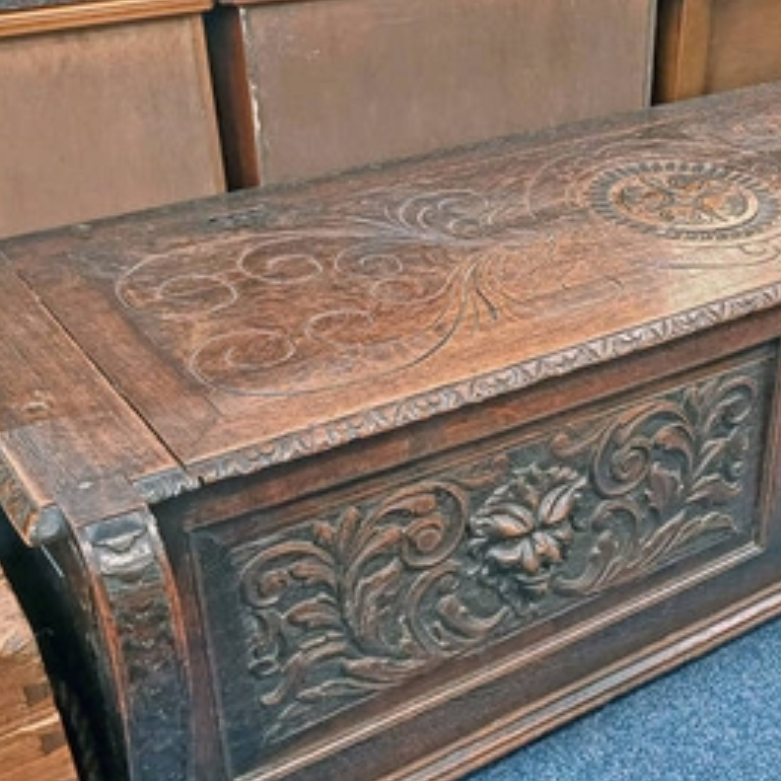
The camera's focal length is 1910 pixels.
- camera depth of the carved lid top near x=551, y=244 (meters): 2.2
